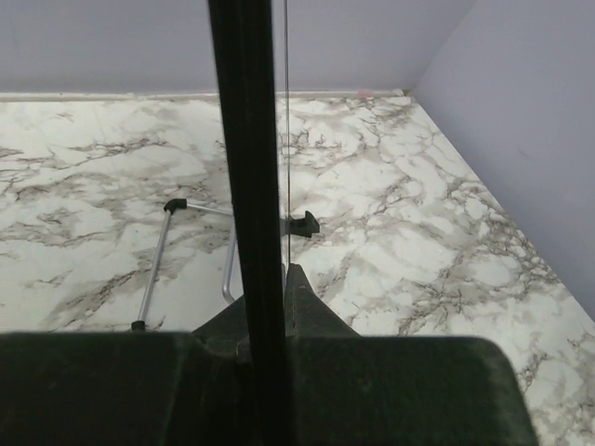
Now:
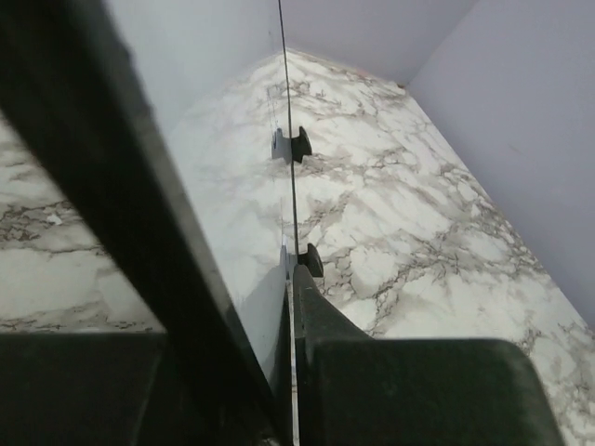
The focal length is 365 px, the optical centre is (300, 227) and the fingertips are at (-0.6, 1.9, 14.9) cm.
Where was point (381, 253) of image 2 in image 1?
[382, 312]
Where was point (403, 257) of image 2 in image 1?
[404, 311]
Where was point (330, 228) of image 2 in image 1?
[333, 300]
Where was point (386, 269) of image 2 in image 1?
[387, 330]
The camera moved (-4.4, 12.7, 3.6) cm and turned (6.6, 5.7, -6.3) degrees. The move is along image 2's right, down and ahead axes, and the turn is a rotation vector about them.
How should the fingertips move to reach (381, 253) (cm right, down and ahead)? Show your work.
Same point in image 1: (382, 312)
Lens distortion: small
Corrected for the turn = (382, 312) rotated by (-6.6, -5.7, 6.3) degrees = (335, 363)
Disparity in y = 363 - 253 = 110 px
Pixels from centre = 363 - 227 = 136 px
Depth = (focal length * move down - pixels from centre * move ahead) / disparity = (365 * 12.7 - 136 * 3.6) / 110 = (4635.5 - 489.6) / 110 = 4145.9 / 110 = 37.7 cm
Right of the camera = (x - centre x) * depth / focal length = (381 - 300) * 37.7 / 365 = 8.4 cm
Down from the camera = (y - centre y) * depth / focal length = (253 - 227) * 37.7 / 365 = 2.7 cm
Offset = (right, down, depth) - fingertips = (8.4, 2.7, 37.7) - (-0.6, 1.9, 14.9) = (9.0, 0.8, 22.8) cm
Between the fingers? no
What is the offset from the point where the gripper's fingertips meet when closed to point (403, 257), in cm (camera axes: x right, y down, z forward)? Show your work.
Same point in image 1: (404, 311)
Lens distortion: small
Corrected for the turn = (404, 311) rotated by (-6.6, -5.7, 6.3) degrees = (356, 363)
Disparity in y = 363 - 257 = 106 px
Pixels from centre = 363 - 227 = 136 px
Depth = (focal length * move down - pixels from centre * move ahead) / disparity = (365 * 12.7 - 136 * 3.6) / 106 = (4635.5 - 489.6) / 106 = 4145.9 / 106 = 39.1 cm
Right of the camera = (x - centre x) * depth / focal length = (403 - 300) * 39.1 / 365 = 11.0 cm
Down from the camera = (y - centre y) * depth / focal length = (257 - 227) * 39.1 / 365 = 3.2 cm
Offset = (right, down, depth) - fingertips = (11.0, 3.2, 39.1) - (-0.6, 1.9, 14.9) = (11.6, 1.3, 24.2) cm
Between the fingers? no
